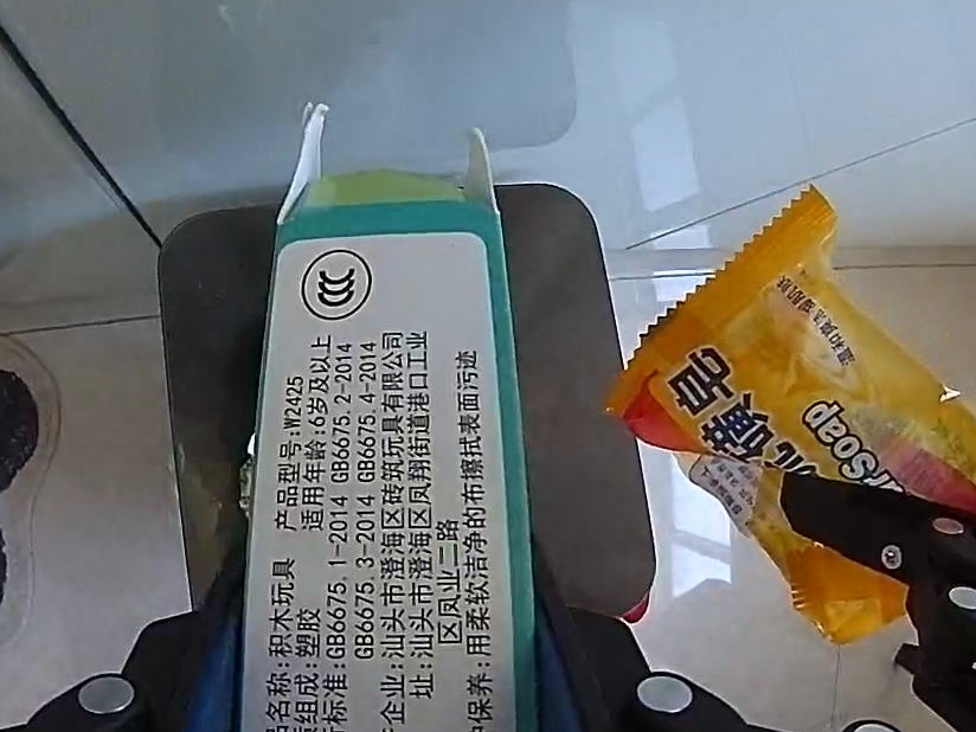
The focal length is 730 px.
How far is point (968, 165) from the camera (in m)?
0.33
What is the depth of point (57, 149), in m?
0.23
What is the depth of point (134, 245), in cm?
41.8
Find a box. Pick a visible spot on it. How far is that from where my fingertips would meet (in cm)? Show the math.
Where the fingertips would meet: pixel (388, 563), depth ≈ 13.1 cm
Box: pixel (384, 537), depth ≈ 9.7 cm
Forward = object depth - fingertip depth = 9.7 - 13.1 = -3.4 cm
Right of the fingertips ≈ -0.1 cm
Down from the fingertips ≈ -1.3 cm
Distance = √(forward² + right² + down²) = √((-3.4)² + (-0.1)² + (-1.3)²) = 3.6 cm
